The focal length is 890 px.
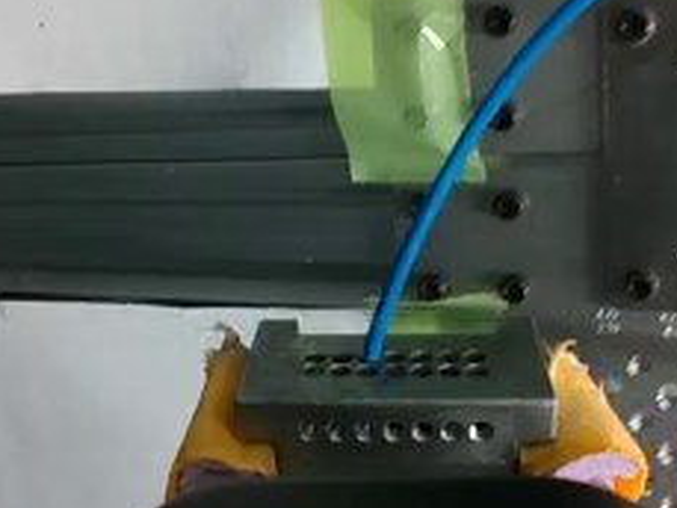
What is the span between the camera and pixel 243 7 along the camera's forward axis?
31.7cm

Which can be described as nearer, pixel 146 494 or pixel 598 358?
pixel 598 358

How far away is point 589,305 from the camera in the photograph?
0.29 meters

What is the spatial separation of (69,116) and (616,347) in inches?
9.31

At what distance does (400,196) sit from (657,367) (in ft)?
0.34

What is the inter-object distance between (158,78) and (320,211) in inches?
3.13

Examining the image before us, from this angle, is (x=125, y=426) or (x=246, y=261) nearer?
(x=246, y=261)

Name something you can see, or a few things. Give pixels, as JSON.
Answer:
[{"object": "grey connector", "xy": [394, 385]}, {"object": "blue cable", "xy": [439, 202]}]

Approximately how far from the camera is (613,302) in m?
0.28

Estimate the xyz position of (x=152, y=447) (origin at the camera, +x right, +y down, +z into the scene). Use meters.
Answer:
(-0.082, 0.086, 0.397)

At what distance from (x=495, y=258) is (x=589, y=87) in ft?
0.21

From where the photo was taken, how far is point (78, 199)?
386mm

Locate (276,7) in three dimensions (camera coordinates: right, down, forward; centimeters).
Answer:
(-2.1, -8.5, 31.0)

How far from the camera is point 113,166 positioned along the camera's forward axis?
372 millimetres

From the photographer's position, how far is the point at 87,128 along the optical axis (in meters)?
0.37

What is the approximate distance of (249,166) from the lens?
0.34 m

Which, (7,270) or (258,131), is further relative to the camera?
(7,270)

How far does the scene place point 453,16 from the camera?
0.942 feet
